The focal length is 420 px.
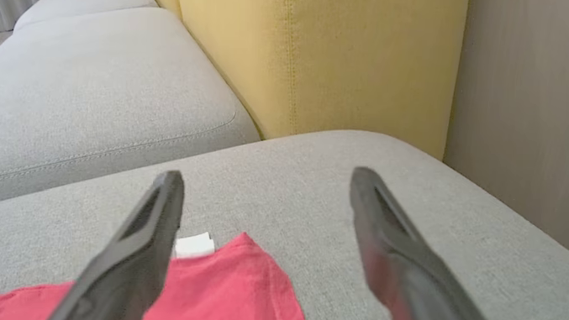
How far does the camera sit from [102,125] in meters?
0.59

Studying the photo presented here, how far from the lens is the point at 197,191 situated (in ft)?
1.28

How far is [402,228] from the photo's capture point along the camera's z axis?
0.09 metres

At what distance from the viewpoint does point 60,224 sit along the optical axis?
13.74 inches

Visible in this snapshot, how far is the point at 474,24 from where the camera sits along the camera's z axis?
0.64 m

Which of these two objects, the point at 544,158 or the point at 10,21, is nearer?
the point at 544,158

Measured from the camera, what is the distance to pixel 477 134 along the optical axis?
0.69 meters

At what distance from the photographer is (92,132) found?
575 millimetres

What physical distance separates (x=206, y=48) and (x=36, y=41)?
43.8cm

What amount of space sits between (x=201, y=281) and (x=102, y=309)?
21.0 centimetres

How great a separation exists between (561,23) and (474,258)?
0.38 metres

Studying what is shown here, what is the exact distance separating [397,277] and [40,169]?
57.2 centimetres

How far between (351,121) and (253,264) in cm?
38.6

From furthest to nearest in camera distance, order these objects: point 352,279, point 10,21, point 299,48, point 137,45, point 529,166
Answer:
point 10,21, point 137,45, point 529,166, point 299,48, point 352,279

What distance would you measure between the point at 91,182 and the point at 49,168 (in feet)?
0.50

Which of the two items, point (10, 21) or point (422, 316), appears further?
point (10, 21)

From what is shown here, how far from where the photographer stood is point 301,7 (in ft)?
1.73

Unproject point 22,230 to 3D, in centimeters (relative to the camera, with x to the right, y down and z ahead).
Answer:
(-22.5, 6.1, 34.2)

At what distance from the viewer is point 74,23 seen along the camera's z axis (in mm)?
1200

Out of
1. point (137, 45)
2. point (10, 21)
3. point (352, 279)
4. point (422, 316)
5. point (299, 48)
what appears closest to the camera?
point (422, 316)

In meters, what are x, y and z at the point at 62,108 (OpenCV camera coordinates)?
(-0.347, -0.080, 0.624)

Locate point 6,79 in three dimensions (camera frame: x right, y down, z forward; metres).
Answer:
(-0.536, -0.155, 0.758)

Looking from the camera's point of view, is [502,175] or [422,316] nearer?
[422,316]
